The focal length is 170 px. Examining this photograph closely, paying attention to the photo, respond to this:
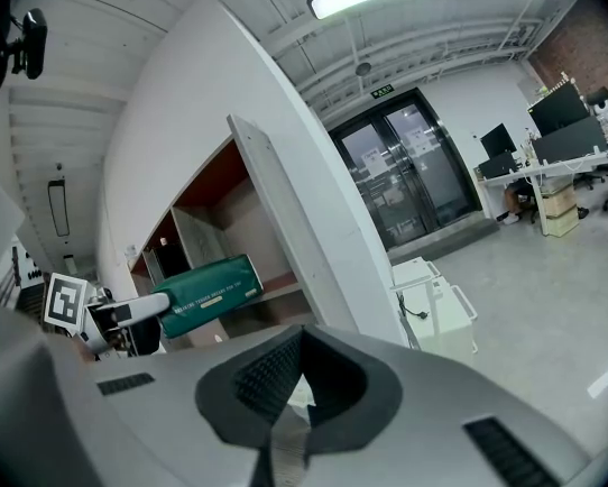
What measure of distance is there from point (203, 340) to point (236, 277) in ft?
2.182

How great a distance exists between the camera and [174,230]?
47.3cm

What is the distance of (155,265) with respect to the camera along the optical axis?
390 mm

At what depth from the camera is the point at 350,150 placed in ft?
8.985

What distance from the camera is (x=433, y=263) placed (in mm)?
2131

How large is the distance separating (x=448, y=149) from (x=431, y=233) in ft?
4.888

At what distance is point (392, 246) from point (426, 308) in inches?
92.66

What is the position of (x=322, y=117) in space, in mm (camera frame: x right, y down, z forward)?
(303, -2048, 2379)

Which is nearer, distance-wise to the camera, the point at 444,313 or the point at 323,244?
the point at 323,244

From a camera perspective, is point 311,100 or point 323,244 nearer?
point 323,244

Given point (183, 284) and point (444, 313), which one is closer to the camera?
point (183, 284)

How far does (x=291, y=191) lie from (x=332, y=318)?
0.254m

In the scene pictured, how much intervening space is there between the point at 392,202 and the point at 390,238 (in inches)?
24.22

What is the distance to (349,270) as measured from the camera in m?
0.351

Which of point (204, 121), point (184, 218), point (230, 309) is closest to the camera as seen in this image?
point (230, 309)

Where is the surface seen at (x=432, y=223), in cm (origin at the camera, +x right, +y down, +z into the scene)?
(215.9, -33.0, 246.1)

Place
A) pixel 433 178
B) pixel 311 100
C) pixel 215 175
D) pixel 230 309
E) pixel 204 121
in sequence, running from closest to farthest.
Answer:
pixel 230 309
pixel 215 175
pixel 204 121
pixel 311 100
pixel 433 178

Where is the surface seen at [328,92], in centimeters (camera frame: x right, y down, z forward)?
(34.8, -215.6, 194.5)

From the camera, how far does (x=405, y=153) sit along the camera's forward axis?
7.964 ft

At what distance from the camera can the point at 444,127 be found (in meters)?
2.037

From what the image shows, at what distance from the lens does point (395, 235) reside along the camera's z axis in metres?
2.724

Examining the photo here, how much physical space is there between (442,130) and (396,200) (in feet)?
4.970

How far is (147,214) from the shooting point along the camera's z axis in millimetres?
654
